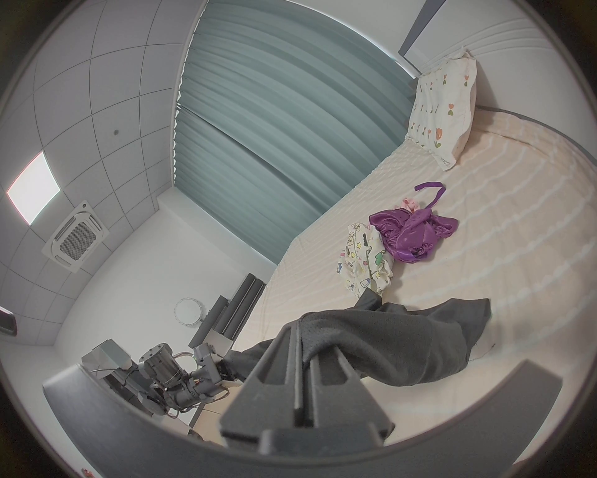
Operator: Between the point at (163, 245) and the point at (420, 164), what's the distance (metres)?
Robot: They're about 3.76 m apart.
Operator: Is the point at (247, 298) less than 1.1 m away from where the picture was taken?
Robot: No
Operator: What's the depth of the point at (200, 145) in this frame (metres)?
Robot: The depth is 1.90 m.
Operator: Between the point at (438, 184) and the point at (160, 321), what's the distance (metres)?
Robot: roughly 3.60 m
